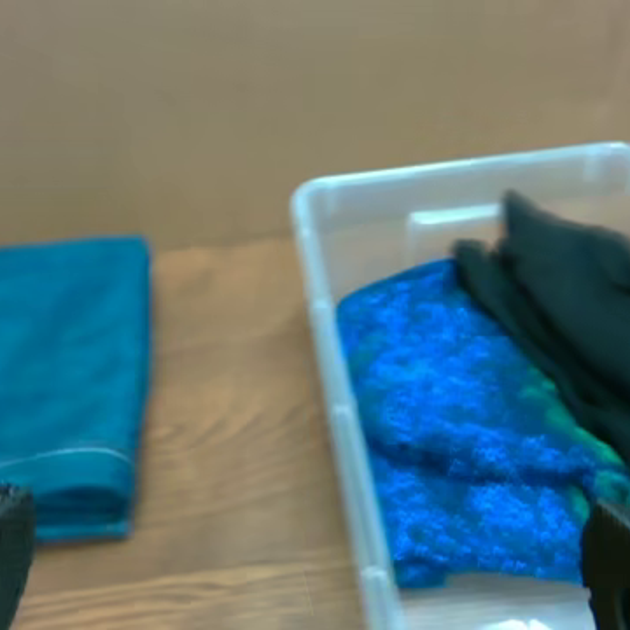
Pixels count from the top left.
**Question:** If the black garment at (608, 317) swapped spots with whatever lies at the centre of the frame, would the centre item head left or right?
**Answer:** right

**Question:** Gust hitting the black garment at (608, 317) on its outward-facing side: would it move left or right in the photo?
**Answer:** left

